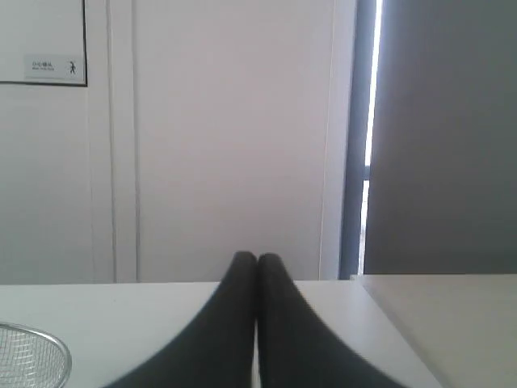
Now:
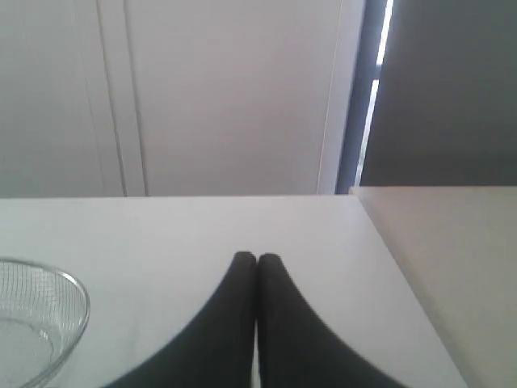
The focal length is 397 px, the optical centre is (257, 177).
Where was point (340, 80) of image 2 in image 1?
[333, 181]
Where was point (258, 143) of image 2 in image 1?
[256, 243]
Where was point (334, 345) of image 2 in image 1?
on the gripper
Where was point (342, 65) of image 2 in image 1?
[333, 167]
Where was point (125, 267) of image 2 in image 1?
[112, 345]
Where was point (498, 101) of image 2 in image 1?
[485, 199]
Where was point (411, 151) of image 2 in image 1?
[410, 250]
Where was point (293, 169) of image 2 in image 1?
[292, 270]
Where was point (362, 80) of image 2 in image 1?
[353, 181]
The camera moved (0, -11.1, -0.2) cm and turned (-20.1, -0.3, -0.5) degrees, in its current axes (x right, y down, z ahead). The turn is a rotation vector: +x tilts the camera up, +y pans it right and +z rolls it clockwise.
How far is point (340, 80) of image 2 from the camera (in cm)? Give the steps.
Same point in image 1: (333, 181)
Lens distortion: small
Corrected for the turn = (333, 181) rotated by (20.1, 0.3, 0.5) degrees = (340, 37)
Shift in y = 37 − 80 = -43 px
Pixels from centre = 37 − 177 = -140 px
Depth = (focal length × move down − pixels from centre × move ahead) / shift = (397 × (-11.1) − (-140) × (-0.2)) / (-43) = (-4406.7 − 28) / (-43) = -4434.7 / (-43) = 103.1 cm
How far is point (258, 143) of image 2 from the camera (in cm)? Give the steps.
Same point in image 1: (256, 243)
Lens distortion: small
Corrected for the turn = (256, 243) rotated by (20.1, 0.3, 0.5) degrees = (258, 102)
Shift in y = 102 − 143 = -41 px
Pixels from centre = 102 − 177 = -75 px
Depth = (focal length × move down − pixels from centre × move ahead) / shift = (397 × (-11.1) − (-75) × (-0.2)) / (-41) = (-4406.7 − 15) / (-41) = -4421.7 / (-41) = 107.8 cm
